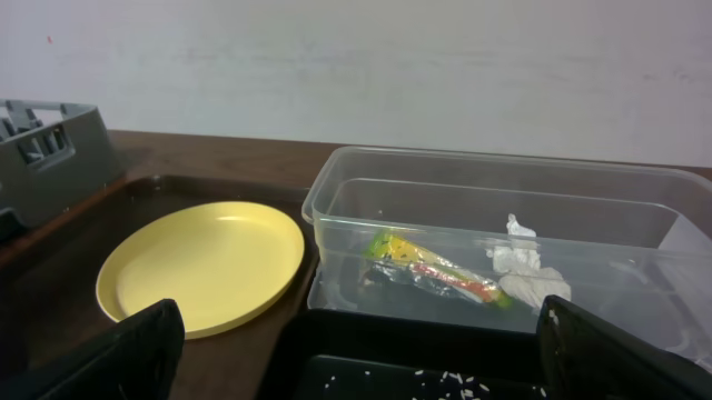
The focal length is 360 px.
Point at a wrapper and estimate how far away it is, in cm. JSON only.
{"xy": [404, 261], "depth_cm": 27.8}
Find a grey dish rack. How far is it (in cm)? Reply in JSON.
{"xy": [60, 162], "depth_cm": 45.1}
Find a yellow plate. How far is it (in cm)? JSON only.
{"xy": [214, 257], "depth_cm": 36.5}
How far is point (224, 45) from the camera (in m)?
0.580
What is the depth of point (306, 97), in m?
0.598
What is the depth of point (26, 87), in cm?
69.1
